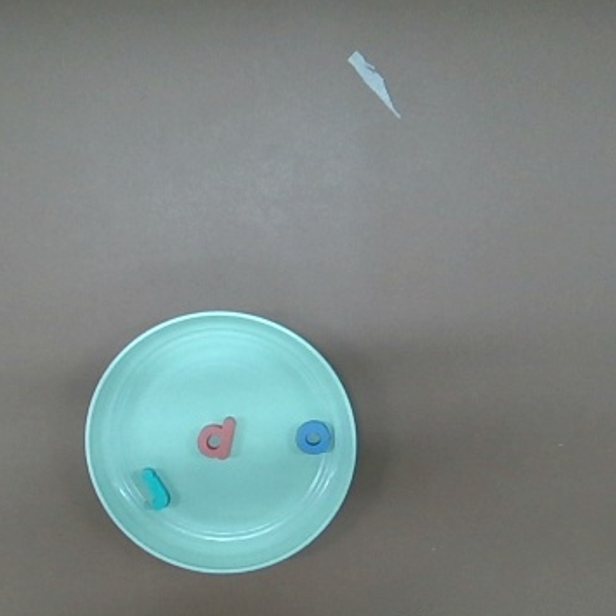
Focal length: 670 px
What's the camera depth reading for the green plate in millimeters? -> Approx. 516 millimeters
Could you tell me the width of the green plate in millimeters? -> Approx. 198 millimeters
